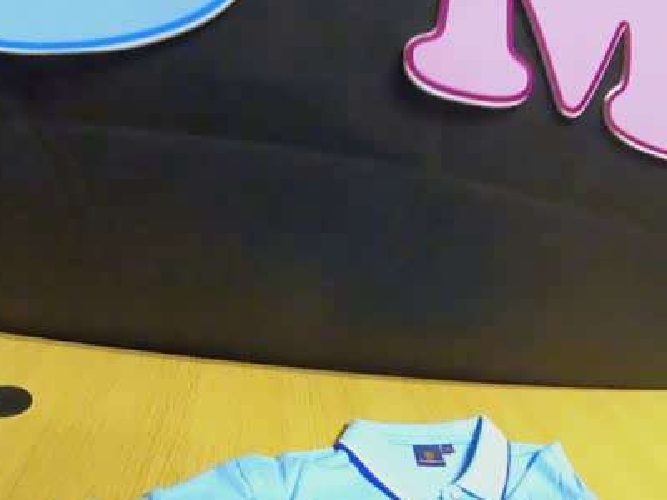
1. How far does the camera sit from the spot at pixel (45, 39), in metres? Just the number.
0.320
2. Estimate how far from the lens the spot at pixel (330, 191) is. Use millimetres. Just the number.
441
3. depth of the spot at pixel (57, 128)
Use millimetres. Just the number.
364
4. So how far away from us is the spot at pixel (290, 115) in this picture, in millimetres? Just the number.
400
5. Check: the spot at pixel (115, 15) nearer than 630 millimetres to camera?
yes
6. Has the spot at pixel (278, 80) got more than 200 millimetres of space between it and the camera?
yes
